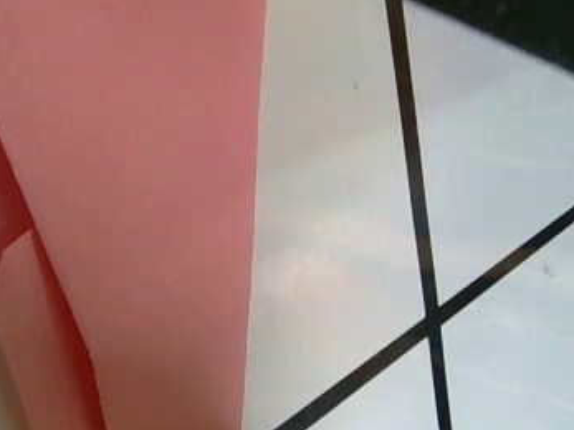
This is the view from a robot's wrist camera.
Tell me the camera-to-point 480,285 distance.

13.1 cm

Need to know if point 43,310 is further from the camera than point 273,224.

No

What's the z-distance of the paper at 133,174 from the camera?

7.4 cm

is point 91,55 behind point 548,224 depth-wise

No

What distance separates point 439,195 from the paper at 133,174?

6.1 cm

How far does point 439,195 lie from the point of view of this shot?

11.7 cm

